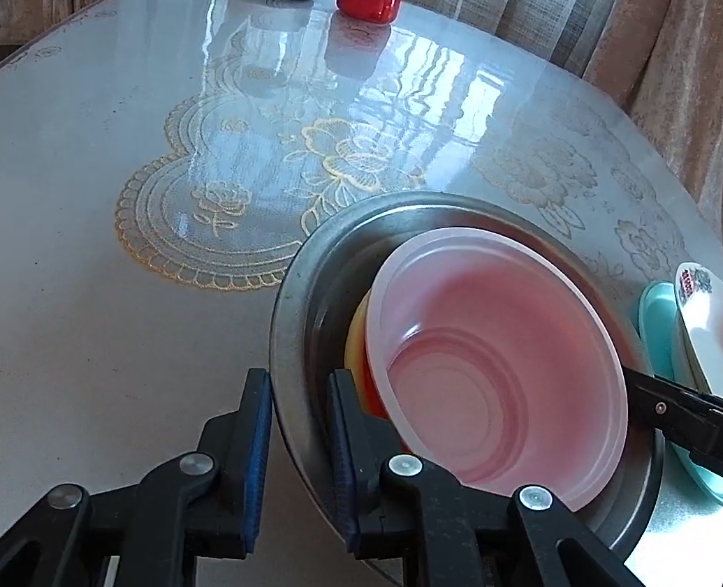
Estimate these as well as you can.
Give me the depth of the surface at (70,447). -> It's roughly 12.5 cm from the lens.
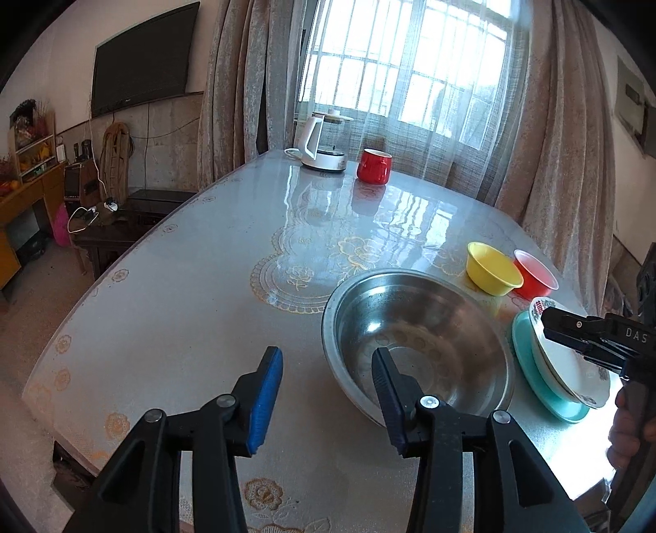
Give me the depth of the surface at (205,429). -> It's roughly 6.1 cm from the lens.
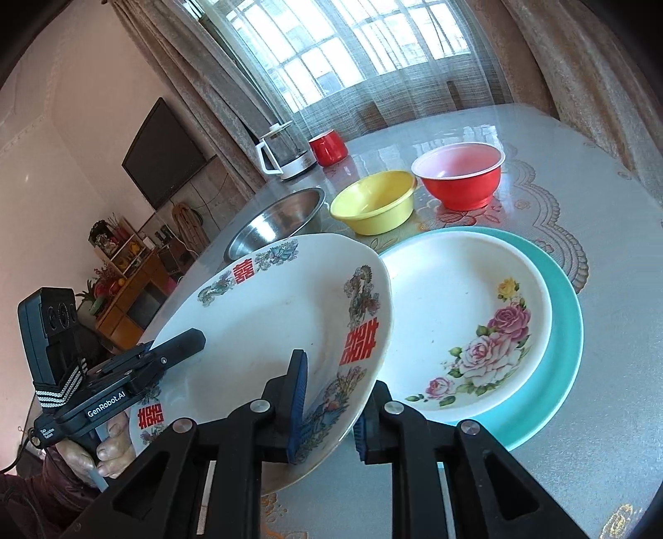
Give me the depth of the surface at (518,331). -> It's roughly 12.5 cm from the lens.
